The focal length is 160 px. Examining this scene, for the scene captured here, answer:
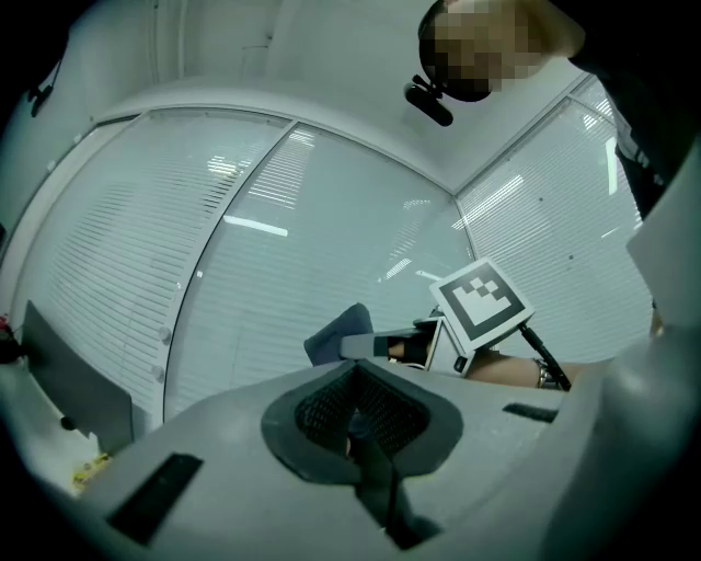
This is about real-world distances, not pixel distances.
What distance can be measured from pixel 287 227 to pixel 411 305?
52.1cm

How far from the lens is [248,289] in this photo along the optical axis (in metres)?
0.406

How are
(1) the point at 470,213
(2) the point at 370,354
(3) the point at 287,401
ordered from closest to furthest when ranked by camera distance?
1. (3) the point at 287,401
2. (2) the point at 370,354
3. (1) the point at 470,213

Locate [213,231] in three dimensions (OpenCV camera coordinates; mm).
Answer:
(-422, -144, 405)

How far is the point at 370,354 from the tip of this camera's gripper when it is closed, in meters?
0.060

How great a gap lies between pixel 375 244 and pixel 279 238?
1.143 feet

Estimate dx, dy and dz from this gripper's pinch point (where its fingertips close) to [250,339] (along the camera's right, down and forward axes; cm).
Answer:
(-26.7, 10.0, 25.9)

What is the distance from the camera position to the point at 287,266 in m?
0.472

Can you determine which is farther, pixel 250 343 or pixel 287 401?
pixel 250 343

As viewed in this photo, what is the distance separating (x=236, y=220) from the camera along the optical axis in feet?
1.480

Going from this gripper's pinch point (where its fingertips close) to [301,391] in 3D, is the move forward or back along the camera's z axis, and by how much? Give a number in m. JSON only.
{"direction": "back", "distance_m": 0.043}

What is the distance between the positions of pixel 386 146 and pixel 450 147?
82.9 centimetres

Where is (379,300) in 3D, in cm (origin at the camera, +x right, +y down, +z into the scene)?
(9.3, 7.3, 55.1)

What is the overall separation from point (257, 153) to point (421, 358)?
0.895 m

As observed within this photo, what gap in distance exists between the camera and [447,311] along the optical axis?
0.123m

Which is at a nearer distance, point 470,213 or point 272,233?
point 272,233

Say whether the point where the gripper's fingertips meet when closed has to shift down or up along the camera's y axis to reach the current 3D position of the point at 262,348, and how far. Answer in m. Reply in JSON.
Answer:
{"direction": "down", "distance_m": 0.125}

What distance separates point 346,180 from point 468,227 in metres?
0.925

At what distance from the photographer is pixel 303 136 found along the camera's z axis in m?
0.741

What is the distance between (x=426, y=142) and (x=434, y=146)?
0.148 m

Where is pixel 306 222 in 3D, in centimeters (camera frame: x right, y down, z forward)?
(-16.0, -19.6, 54.8)

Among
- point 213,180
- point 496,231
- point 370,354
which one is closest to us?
point 370,354

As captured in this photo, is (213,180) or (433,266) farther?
(433,266)

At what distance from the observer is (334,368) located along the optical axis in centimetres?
9.6

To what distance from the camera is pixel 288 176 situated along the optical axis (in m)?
0.594

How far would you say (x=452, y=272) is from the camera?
777mm

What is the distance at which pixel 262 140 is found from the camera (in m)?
0.606
